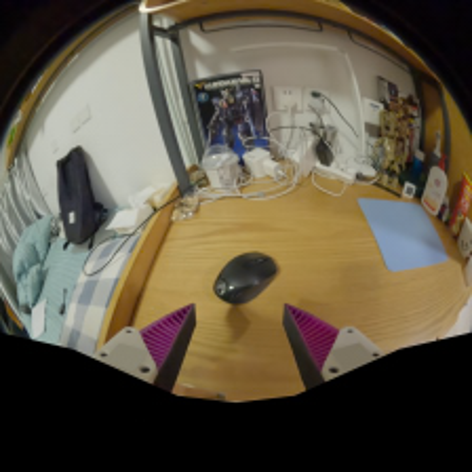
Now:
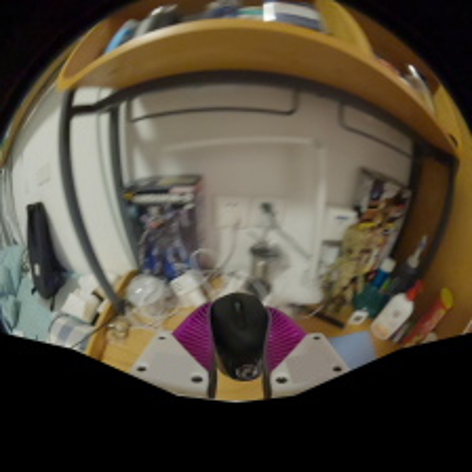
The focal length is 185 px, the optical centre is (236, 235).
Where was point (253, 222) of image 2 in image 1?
[307, 107]
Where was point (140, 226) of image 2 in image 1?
[211, 108]
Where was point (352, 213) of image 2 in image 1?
[381, 104]
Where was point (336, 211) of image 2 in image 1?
[369, 100]
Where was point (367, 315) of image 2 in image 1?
[415, 189]
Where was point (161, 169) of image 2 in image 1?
[222, 70]
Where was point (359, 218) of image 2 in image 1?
[387, 108]
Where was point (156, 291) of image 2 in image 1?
[232, 158]
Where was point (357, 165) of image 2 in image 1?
[373, 74]
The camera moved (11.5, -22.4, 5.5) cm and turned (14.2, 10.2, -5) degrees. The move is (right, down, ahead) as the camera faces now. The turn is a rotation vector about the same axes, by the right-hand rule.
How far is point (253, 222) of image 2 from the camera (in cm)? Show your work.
In image 1: (307, 107)
Lens distortion: too large to triangulate
Depth by eye ≈ 49.3 cm
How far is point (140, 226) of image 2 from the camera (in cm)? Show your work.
In image 1: (211, 108)
Lens distortion: too large to triangulate
Depth by eye ≈ 42.2 cm
